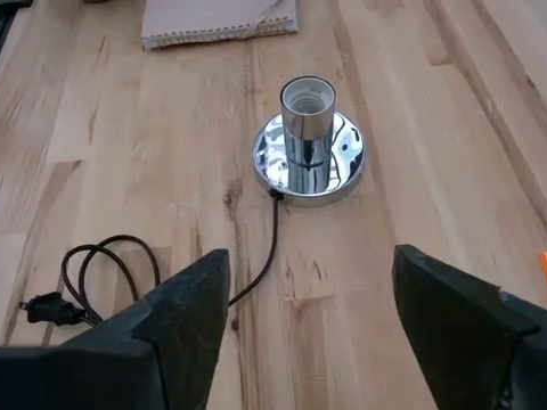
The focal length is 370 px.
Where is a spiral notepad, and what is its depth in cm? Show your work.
Location: (181, 22)
Edge pixels: (143, 24), (296, 24)
Apparent size = 296 - 143 = 153 px
Real size ≈ 19.1 cm
Distance = focal length × real size / apparent size = 370 × 19.1 / 153 = 46.2 cm
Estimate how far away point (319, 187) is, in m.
0.30
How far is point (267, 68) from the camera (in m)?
0.40
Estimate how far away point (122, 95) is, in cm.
40.1
